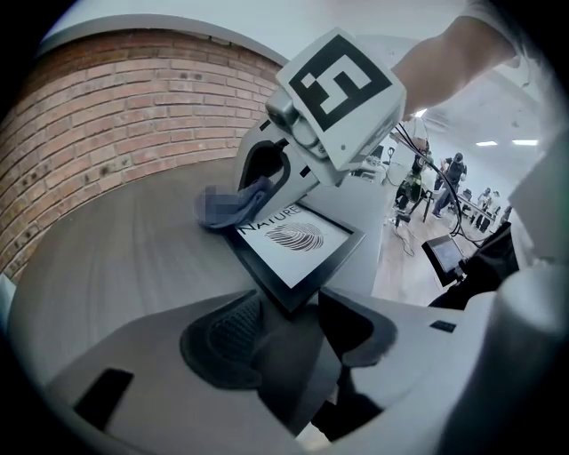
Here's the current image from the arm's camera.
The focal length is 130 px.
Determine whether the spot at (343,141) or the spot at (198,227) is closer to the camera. spot at (343,141)
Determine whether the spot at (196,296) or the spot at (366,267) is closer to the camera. spot at (196,296)
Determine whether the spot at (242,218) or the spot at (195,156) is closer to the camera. spot at (242,218)
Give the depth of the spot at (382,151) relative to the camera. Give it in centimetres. 253.6
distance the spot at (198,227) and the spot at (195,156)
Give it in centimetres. 61.0
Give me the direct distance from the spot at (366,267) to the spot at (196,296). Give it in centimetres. 18.2
